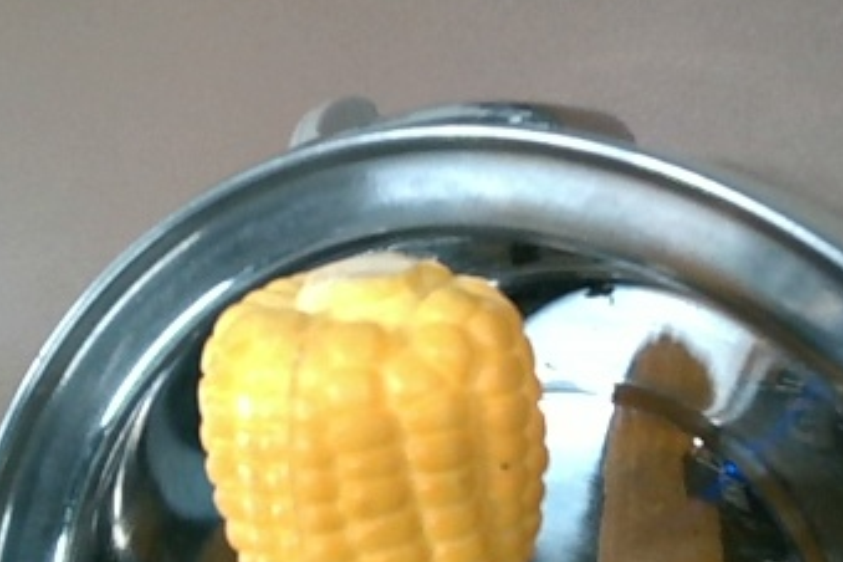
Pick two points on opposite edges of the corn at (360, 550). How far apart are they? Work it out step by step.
Actual size ≈ 4.0 cm
Endpoints: (232, 550), (533, 550)
Size in the image = 533 - 232 = 301 px
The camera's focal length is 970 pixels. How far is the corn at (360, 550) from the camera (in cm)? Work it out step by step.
Depth = focal length · actual size / size in the image = 970 · 4.0 / 301 = 12.9 cm
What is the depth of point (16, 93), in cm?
41.0
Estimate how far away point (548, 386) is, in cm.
18.5
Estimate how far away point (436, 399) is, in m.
0.118
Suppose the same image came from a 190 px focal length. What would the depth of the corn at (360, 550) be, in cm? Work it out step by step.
Depth = focal length · actual size / size in the image = 190 · 4.0 / 301 = 2.5 cm
